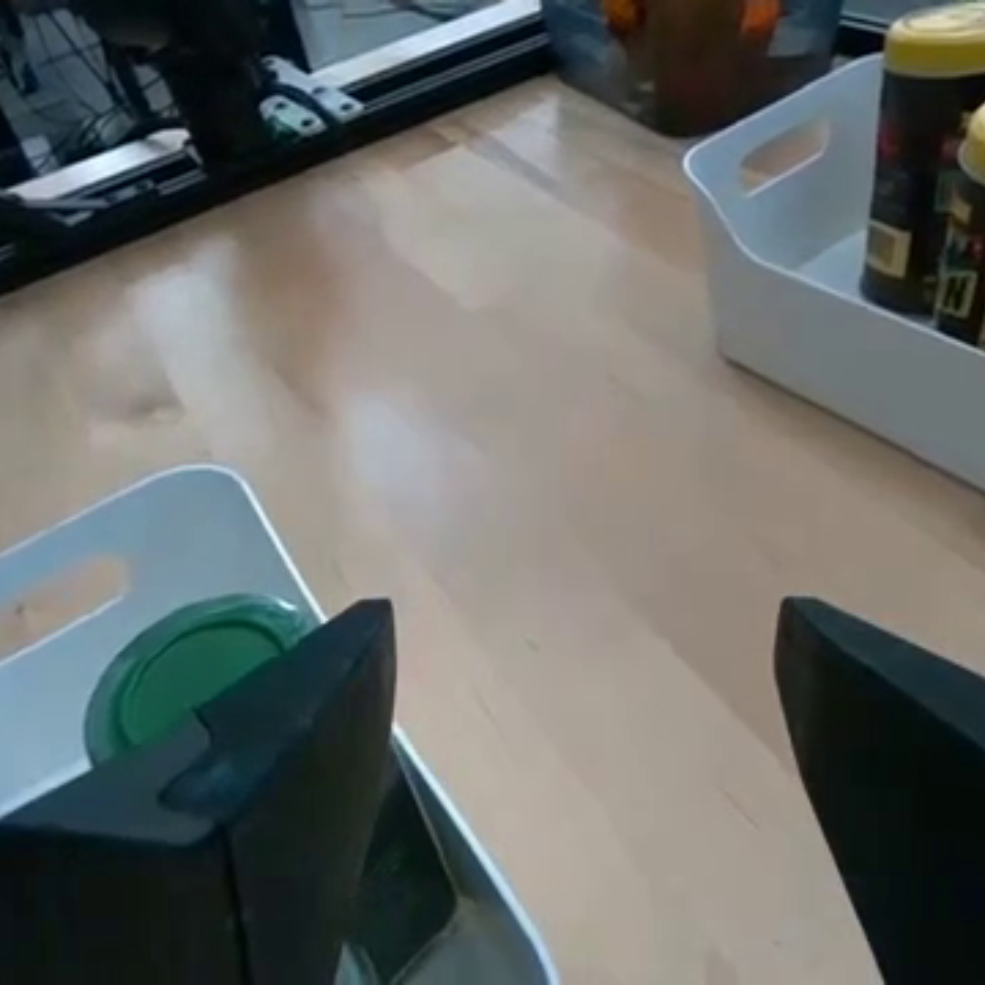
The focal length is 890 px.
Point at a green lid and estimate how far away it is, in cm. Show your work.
Pixel: (198, 652)
Edge pixels: (86, 729), (273, 600)
Size in the image = √((273 − 86)² + (729 − 600)²) = 227 px
Actual size ≈ 3.9 cm
Depth = focal length × actual size ÷ size in the image = 890 × 3.9 ÷ 227 = 15.3 cm
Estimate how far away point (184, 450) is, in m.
0.40
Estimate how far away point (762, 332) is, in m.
0.35
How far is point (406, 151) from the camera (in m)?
0.61
